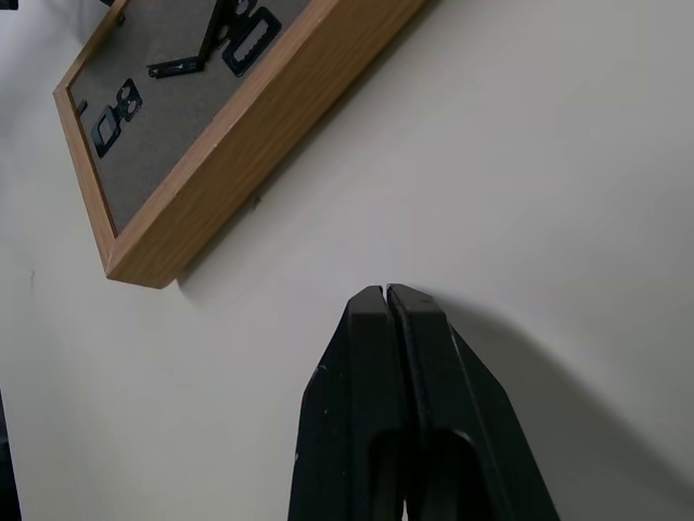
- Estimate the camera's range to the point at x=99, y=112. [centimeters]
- 17.5 centimeters
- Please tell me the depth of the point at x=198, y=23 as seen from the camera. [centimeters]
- 14.1 centimeters
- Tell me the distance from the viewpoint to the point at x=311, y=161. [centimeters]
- 13.4 centimeters
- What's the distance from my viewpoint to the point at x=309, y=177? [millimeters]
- 133 millimeters
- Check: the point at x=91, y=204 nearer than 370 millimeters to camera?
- yes
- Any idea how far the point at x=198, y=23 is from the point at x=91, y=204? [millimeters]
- 75 millimeters
